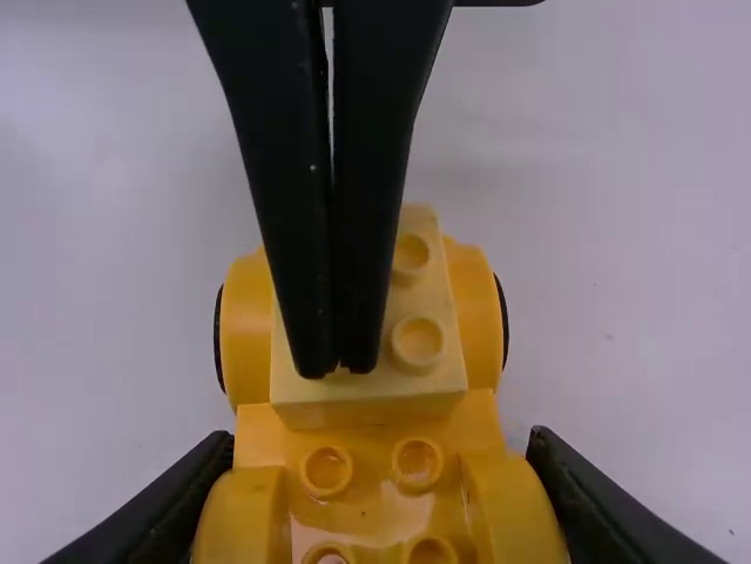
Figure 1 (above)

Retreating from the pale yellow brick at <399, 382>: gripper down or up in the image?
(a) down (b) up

(a)

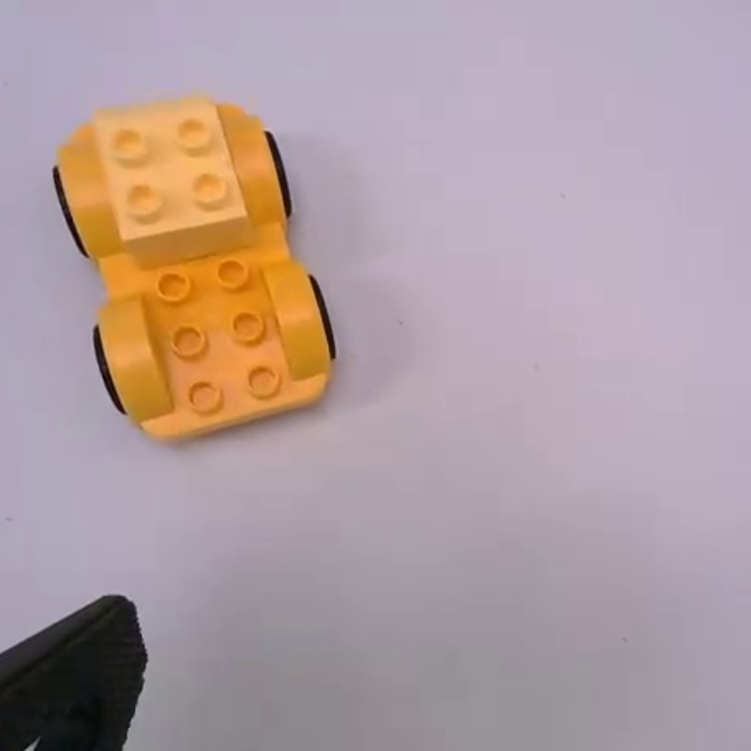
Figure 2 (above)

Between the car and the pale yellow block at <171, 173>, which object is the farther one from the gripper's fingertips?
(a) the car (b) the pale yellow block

(b)

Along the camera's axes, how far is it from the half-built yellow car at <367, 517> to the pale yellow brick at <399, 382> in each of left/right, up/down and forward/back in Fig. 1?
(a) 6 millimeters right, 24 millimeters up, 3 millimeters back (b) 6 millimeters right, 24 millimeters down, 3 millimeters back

(a)

